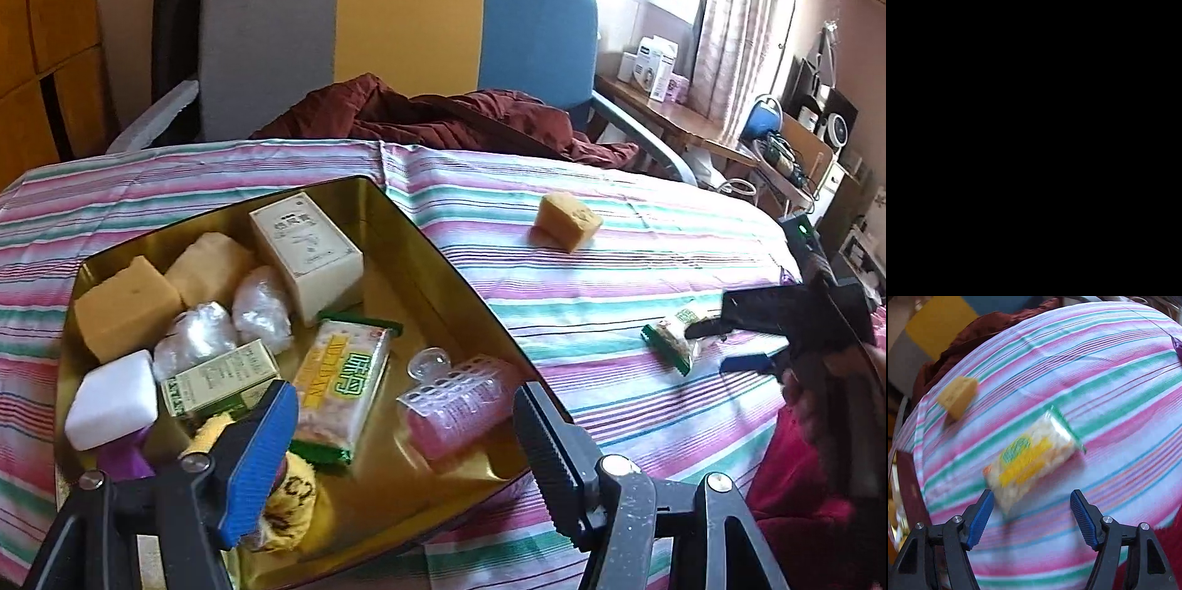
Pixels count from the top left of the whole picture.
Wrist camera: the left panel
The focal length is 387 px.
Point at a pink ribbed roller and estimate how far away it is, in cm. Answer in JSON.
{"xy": [455, 407], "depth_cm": 19.4}
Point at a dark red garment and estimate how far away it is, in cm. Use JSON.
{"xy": [468, 112], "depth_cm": 59.6}
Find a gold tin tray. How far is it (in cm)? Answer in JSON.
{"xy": [455, 277], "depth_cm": 25.3}
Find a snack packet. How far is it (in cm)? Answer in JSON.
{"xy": [341, 390], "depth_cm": 21.4}
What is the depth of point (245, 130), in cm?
93.2
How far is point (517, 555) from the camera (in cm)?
17.1
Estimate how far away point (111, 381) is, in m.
0.18
